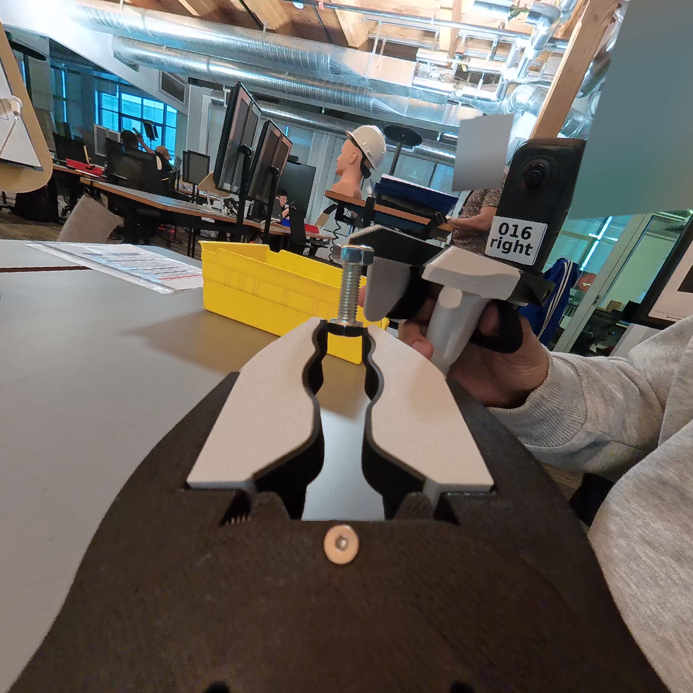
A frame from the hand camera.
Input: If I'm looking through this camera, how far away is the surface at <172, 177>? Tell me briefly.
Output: I'd say 3.42m.
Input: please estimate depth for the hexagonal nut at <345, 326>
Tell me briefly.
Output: Roughly 0.14m.
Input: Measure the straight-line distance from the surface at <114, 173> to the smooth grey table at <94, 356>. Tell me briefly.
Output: My estimate is 3.42m.
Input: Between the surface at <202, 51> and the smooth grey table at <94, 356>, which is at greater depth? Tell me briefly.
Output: Probably the surface at <202, 51>.
